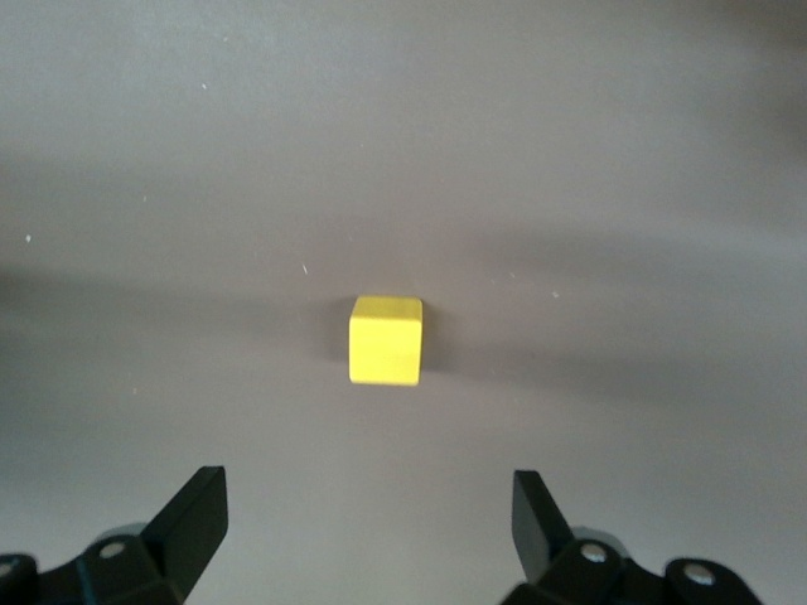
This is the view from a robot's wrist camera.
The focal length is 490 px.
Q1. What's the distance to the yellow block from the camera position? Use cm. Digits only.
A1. 33.2

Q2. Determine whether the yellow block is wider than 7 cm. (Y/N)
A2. N

